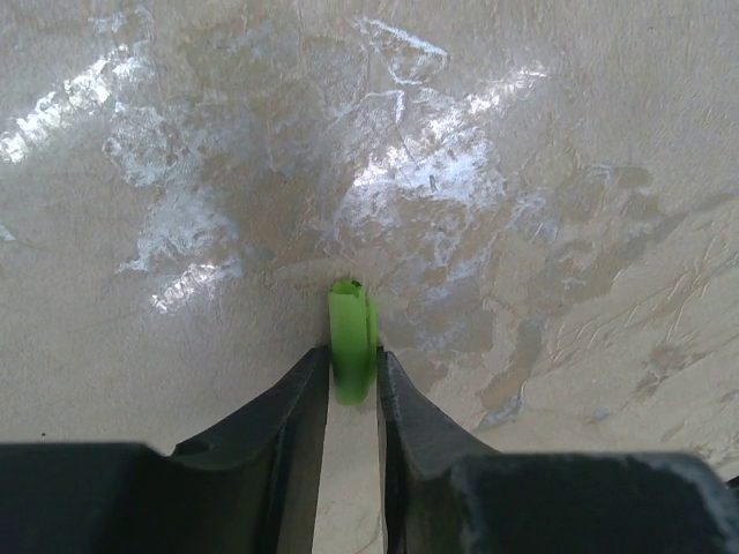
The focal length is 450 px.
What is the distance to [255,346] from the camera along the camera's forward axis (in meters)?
0.144

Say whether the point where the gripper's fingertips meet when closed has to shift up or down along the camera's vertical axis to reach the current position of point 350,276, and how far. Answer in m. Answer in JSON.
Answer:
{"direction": "up", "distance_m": 0.026}

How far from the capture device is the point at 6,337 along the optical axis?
0.126 meters

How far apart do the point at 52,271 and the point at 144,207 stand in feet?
0.104

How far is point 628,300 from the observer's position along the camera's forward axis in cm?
16.7

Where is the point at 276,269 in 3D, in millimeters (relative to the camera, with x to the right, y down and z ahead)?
(-30, -3, 133)

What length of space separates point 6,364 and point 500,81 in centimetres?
16.2

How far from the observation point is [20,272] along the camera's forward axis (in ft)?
0.390

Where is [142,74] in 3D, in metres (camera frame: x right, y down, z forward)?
(-0.054, -0.048, 0.104)

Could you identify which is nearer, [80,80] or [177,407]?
[80,80]

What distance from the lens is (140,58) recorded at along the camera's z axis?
0.102 meters

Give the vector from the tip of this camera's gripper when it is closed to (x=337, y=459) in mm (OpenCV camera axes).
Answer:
(-7, 46, 27)

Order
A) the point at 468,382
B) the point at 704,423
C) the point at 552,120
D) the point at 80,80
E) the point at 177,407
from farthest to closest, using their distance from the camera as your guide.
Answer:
the point at 704,423 → the point at 468,382 → the point at 177,407 → the point at 552,120 → the point at 80,80

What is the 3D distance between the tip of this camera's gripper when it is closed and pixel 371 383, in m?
0.013

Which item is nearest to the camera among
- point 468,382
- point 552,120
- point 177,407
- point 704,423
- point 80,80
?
point 80,80

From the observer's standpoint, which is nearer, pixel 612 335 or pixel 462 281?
pixel 462 281

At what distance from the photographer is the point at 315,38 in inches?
4.22

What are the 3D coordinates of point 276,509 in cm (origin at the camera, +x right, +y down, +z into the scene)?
(-1.9, 4.3, 8.5)

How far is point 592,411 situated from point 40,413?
0.206 meters

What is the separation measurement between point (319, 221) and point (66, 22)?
0.072 m

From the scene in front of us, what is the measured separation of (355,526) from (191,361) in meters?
0.111

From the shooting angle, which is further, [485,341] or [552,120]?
[485,341]

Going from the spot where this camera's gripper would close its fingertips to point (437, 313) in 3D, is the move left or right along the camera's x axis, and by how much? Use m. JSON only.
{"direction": "right", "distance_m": 0.028}

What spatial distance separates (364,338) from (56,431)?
105 millimetres

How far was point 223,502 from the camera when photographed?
2.09 inches

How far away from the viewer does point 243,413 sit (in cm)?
9.1

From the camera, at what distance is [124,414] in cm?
14.6
